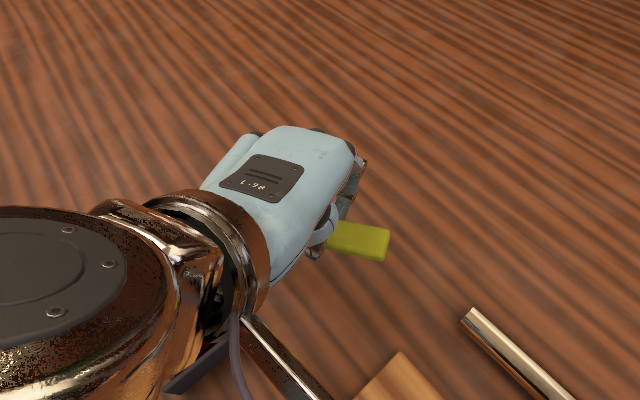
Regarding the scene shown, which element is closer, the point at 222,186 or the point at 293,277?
the point at 222,186

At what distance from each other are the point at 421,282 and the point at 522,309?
4.11 inches

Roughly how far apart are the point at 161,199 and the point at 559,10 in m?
0.827

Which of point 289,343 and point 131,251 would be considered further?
point 289,343

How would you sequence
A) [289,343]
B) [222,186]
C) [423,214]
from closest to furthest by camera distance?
[222,186] < [289,343] < [423,214]

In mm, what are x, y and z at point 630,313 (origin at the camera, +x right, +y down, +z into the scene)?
(320, 117, 348)

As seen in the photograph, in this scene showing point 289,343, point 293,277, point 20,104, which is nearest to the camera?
point 289,343

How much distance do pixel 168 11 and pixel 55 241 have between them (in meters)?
0.774

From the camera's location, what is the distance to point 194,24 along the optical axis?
66.5 centimetres

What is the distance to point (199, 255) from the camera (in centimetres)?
10.7

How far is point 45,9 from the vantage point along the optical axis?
713mm

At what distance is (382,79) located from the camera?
0.559m

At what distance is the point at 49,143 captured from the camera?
0.502 m

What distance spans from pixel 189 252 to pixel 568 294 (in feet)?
1.336

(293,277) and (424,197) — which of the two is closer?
(293,277)

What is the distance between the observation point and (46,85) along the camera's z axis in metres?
0.576

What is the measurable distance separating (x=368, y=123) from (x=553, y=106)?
28.4cm

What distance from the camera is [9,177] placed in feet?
1.539

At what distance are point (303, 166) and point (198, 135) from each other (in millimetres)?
358

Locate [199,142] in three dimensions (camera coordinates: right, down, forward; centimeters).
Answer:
(-17.6, -8.4, 49.4)

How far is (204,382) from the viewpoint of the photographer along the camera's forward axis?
32.5 cm

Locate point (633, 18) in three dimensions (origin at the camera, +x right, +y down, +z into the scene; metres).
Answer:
(0.587, -0.340, 0.633)

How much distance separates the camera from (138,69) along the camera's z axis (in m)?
0.592
